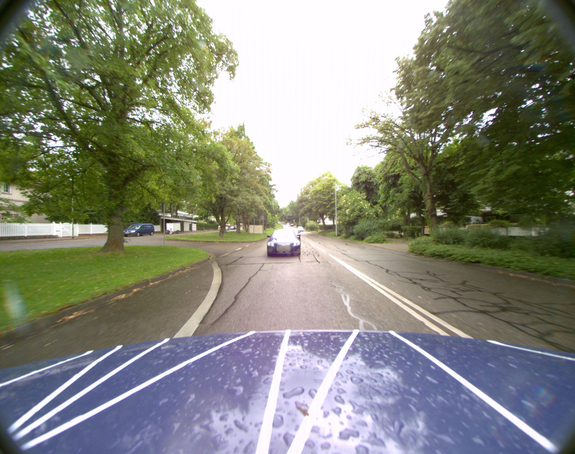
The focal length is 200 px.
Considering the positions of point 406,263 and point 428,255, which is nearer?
point 406,263

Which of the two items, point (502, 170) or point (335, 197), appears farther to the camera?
point (335, 197)

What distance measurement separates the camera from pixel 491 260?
23.8 ft

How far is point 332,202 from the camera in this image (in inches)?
1293

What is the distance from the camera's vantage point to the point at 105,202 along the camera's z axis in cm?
918

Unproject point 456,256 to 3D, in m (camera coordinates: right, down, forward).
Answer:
(7.23, 1.19, 8.70)

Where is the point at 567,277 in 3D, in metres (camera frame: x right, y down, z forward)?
(7.40, 1.27, 5.35)

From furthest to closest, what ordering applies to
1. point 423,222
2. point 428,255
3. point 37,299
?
point 423,222 > point 428,255 > point 37,299

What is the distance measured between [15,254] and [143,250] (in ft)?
16.1

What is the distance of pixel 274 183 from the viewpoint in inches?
1465

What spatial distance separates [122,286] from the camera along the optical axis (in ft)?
18.3

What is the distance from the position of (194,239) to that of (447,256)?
2068 cm

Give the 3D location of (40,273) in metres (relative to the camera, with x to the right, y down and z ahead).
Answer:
(-7.69, 1.36, 6.27)

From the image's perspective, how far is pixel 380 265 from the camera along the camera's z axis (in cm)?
843

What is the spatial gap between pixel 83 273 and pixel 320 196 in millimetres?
34648

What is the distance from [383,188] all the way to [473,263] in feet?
57.0

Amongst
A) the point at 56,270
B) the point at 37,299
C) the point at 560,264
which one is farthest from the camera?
the point at 56,270

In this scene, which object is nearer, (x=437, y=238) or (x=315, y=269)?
(x=315, y=269)

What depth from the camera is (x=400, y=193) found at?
22.0 m

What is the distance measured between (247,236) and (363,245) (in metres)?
19.1

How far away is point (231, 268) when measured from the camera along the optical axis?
8461mm

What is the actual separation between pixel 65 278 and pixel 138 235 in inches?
1006

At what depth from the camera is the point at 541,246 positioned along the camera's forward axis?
6565 mm
